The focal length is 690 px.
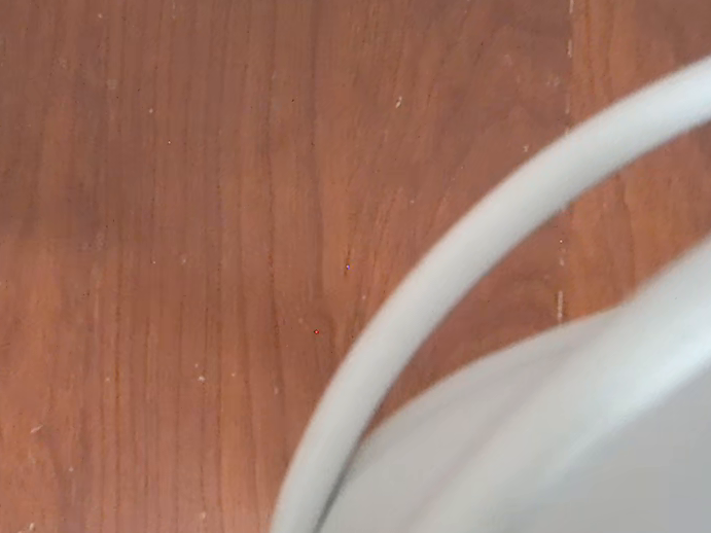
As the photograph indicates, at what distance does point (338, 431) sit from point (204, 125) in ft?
0.398

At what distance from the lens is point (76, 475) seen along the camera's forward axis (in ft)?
0.573

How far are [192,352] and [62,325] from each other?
3.4 centimetres

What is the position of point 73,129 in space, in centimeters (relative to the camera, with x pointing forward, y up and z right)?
(17.6, 3.4, -7.5)

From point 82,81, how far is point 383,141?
83 millimetres

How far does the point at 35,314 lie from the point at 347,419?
0.122 m

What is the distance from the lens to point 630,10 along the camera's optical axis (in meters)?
0.217

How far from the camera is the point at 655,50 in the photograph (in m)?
0.219

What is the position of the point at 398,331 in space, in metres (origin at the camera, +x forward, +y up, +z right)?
(0.083, -0.007, 0.005)

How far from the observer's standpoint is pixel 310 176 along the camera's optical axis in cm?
19.1

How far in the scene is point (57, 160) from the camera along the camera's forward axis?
17.5cm

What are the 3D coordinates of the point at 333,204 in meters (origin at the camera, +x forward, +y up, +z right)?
(0.193, 0.016, -0.007)

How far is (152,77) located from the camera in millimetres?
181

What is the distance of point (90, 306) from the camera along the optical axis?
0.578ft

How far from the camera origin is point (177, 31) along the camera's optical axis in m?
0.183

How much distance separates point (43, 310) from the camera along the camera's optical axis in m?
0.173

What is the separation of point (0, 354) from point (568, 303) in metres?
0.158
